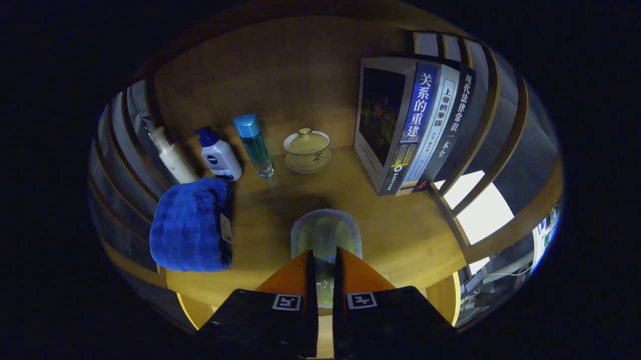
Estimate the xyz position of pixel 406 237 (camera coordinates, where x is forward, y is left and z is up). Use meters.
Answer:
(0.222, -0.128, -0.092)

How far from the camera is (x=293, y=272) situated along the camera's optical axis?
94 mm

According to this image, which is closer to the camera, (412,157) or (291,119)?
(412,157)

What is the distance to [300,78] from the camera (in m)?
0.228

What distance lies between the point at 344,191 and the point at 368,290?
229 millimetres

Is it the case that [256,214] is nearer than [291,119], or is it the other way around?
[256,214]

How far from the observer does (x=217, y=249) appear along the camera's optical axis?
0.540ft

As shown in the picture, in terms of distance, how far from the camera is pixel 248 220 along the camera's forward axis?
0.251 meters

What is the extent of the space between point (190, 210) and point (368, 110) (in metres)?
0.349

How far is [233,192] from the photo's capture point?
0.963ft

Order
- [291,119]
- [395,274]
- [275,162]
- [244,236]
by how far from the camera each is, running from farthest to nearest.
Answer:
[275,162]
[291,119]
[244,236]
[395,274]

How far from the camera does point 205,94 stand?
7.71 inches

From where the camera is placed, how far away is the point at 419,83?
11.5cm

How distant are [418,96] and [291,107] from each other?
9.03 inches

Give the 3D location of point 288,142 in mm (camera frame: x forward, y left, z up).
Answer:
(295, 68, 96)

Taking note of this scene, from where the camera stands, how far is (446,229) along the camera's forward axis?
0.220 meters

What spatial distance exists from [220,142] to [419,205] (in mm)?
385

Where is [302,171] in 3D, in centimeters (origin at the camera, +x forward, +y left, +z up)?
(30.6, 4.1, 3.3)

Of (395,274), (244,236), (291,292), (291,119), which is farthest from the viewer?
(291,119)

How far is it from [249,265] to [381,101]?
0.336 m

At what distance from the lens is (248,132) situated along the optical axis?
22.3 cm

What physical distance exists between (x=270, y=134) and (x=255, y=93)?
10.9 centimetres
